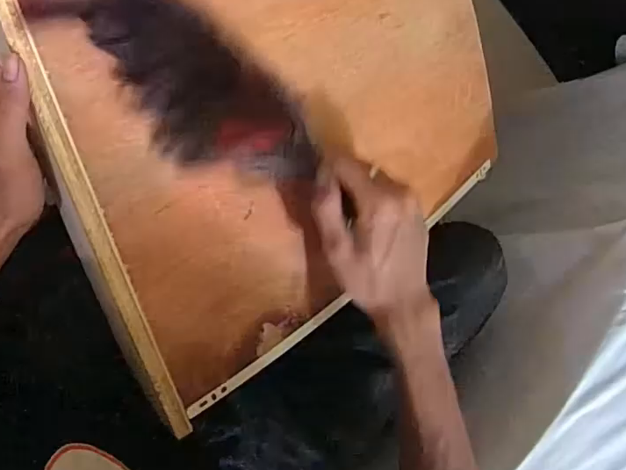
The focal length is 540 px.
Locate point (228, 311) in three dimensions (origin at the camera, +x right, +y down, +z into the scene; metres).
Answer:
(-0.060, 0.056, 0.396)

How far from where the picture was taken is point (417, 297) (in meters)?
0.389

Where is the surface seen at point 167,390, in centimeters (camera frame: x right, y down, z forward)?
(-9.7, 11.3, 37.0)

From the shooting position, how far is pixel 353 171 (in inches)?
14.80

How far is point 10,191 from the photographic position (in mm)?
275

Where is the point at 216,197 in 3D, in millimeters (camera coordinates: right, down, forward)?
(-66, -26, 366)

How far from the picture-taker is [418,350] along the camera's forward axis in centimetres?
38.6

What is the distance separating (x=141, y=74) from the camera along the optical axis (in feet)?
0.979

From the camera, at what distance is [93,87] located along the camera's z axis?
0.288m

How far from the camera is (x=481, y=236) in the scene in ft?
1.866

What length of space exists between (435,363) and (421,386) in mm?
20

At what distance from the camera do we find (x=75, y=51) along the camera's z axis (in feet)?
0.902

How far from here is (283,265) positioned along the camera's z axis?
0.422 metres
